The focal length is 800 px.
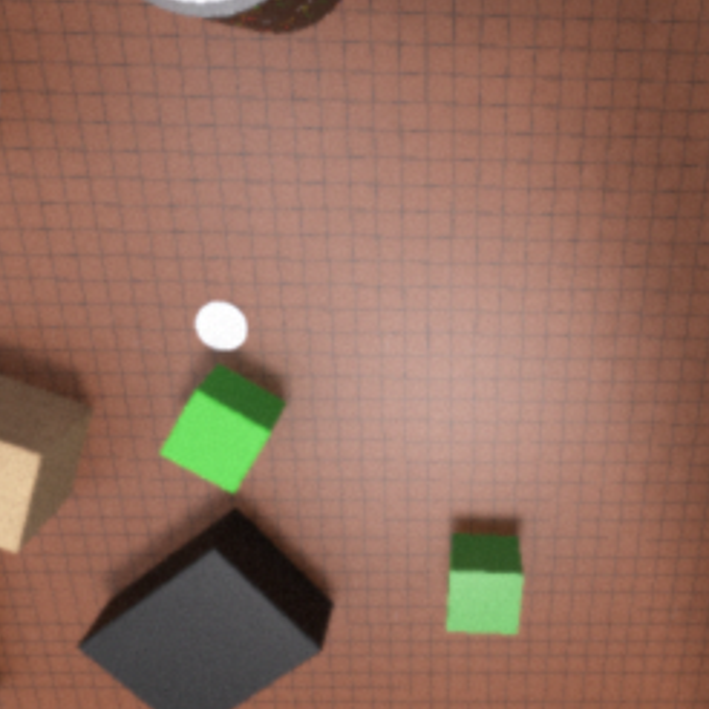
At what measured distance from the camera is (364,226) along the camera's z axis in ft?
1.273

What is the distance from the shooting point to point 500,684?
46.3 cm

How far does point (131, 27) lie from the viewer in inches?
14.81

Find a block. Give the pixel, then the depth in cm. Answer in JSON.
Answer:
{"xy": [485, 583], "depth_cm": 39.8}

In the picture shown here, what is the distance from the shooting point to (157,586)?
42.0 cm

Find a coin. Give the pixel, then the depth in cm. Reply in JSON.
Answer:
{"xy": [220, 324], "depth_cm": 41.1}

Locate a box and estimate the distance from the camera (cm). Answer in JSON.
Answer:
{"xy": [211, 623], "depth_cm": 41.8}

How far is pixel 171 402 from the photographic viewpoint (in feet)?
1.410

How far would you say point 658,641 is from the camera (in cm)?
44.0

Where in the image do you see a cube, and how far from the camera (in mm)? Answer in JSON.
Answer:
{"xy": [223, 427], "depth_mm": 387}

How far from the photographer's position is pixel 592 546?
0.426m
